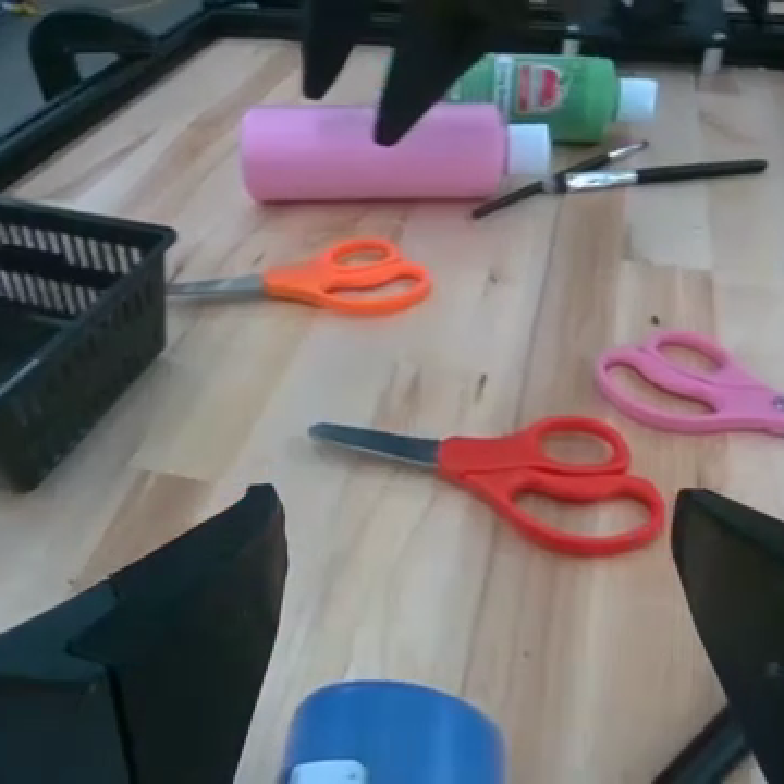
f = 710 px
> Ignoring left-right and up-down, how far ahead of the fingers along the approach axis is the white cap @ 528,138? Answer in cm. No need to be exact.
Around 31 centimeters to go.
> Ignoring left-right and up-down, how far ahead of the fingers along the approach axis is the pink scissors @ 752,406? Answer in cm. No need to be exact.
Around 15 centimeters to go.
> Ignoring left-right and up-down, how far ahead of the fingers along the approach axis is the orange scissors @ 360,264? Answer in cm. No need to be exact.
Around 25 centimeters to go.
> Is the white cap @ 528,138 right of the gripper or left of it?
My answer: right.
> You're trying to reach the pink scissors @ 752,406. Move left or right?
Right.
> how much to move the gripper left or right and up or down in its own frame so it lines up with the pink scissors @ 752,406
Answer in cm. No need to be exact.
It's 11 centimeters right and 4 centimeters down.
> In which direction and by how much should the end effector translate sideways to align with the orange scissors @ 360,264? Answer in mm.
45 millimeters left, more or less.
